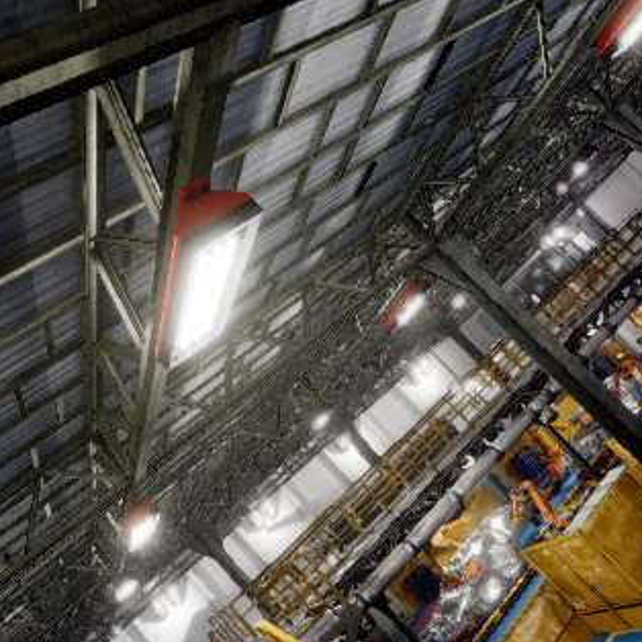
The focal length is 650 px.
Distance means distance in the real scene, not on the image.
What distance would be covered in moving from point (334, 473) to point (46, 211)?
39814 millimetres

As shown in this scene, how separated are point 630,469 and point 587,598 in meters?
2.78

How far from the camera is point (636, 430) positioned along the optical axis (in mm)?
12439

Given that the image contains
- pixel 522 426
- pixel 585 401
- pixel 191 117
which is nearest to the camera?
pixel 191 117

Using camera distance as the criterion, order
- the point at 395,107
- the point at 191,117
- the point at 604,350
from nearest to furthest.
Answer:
the point at 191,117, the point at 395,107, the point at 604,350

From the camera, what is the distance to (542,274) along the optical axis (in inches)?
1970

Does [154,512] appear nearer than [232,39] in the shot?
No

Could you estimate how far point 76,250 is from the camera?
232 inches

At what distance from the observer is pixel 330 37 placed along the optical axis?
255 inches

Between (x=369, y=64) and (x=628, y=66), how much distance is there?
1821 centimetres

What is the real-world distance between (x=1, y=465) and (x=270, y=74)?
5.71 m

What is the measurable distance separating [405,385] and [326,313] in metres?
33.2

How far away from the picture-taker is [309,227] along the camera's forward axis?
1026 cm

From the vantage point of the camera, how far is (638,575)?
12365mm

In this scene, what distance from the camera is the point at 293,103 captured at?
7017mm

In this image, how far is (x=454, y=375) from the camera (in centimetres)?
5049

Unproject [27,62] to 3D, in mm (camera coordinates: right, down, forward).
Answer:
(-1157, -998, 2601)

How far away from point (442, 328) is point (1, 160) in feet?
96.0

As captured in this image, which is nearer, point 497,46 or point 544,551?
point 497,46

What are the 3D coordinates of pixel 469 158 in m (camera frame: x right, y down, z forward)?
(3.14, -3.43, 14.92)

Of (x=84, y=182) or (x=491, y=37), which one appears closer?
(x=84, y=182)

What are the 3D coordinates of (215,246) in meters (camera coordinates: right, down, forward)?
(-0.69, -0.46, 4.24)

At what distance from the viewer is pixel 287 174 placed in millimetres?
8053
